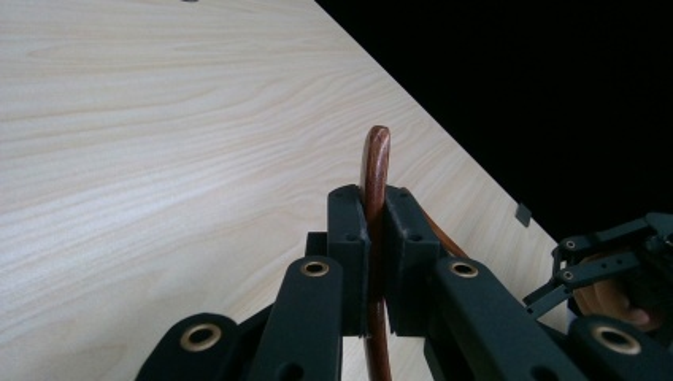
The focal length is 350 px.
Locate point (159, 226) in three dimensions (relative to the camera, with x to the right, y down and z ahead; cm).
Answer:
(-9.7, 1.9, 18.8)

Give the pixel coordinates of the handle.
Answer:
(376, 162)

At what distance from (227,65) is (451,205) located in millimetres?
265

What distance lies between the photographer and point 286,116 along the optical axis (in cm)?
31.2

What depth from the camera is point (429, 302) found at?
7.7cm

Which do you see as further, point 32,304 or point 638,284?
point 638,284

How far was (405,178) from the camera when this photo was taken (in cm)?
35.7

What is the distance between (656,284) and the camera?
218 mm

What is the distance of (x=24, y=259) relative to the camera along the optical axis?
0.147 metres

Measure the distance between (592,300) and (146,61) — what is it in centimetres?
38.1

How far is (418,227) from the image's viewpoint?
8.2 centimetres

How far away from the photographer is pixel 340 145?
1.084 feet

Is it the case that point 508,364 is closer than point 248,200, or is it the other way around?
point 508,364

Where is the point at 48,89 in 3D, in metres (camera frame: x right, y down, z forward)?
(-0.171, -0.060, 0.202)

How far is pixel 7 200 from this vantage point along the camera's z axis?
0.157 meters

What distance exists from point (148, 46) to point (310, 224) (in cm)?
19.1

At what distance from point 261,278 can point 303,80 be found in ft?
0.781

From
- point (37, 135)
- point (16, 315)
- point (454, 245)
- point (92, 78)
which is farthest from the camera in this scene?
point (454, 245)
